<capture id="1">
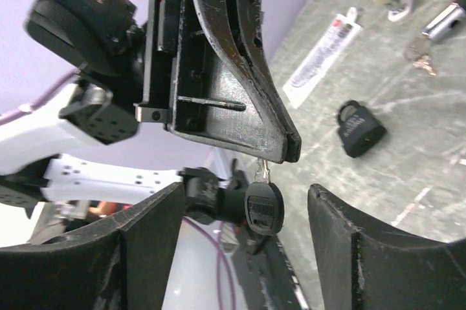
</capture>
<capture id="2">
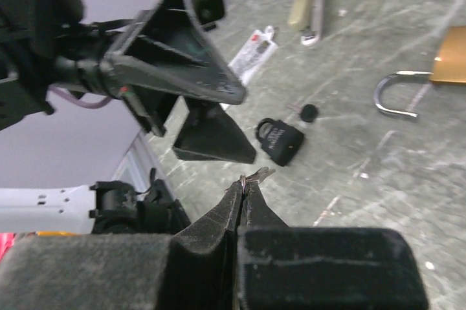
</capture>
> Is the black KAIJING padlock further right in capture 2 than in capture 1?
no
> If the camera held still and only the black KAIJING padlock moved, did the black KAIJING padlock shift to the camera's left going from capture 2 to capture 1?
no
